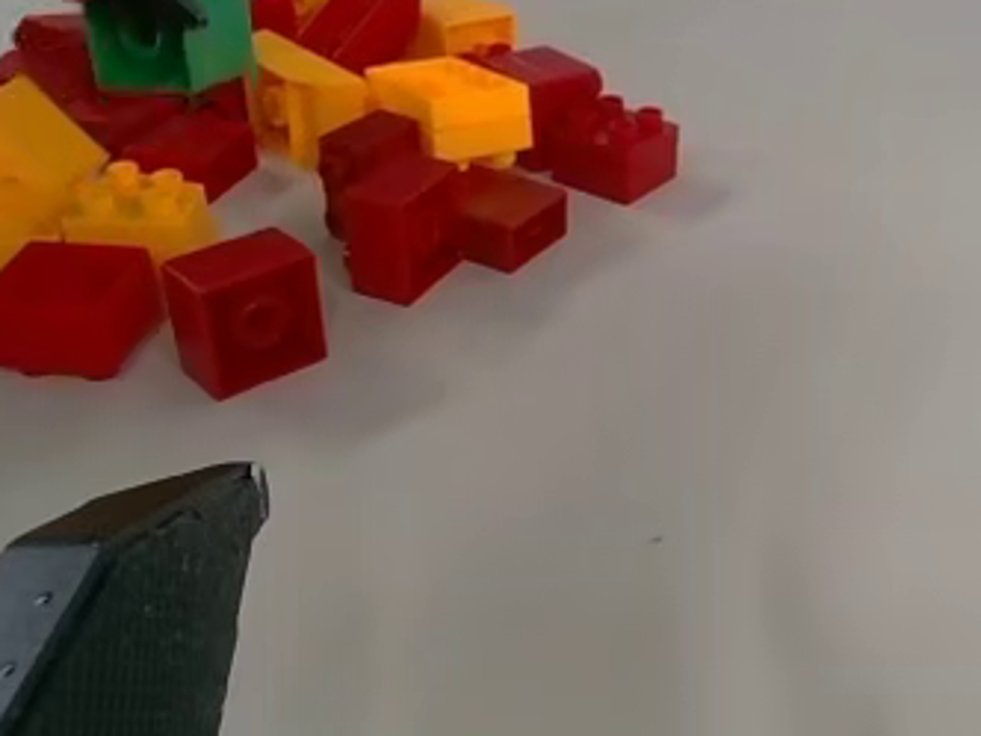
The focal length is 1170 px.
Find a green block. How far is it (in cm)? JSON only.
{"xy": [134, 60], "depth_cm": 33.7}
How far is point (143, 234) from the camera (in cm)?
29.5
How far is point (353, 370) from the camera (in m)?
0.293
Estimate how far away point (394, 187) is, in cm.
30.8
